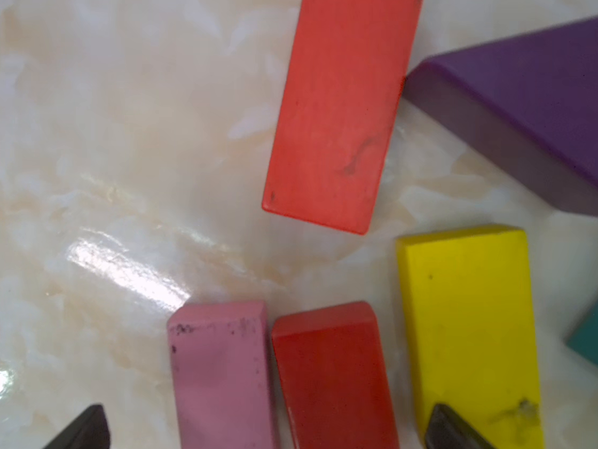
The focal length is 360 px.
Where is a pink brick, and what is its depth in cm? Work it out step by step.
Position in the image: (216, 333)
Endpoints: (178, 419), (273, 409)
Apparent span = sqrt((273 - 178)^2 + (419 - 409)^2) = 96 px
Physical span: about 2.9 cm
Depth = focal length * physical span / apparent span = 360 * 2.9 / 96 = 10.9 cm
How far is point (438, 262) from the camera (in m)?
0.099
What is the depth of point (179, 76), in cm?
11.3
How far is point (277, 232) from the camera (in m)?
0.116
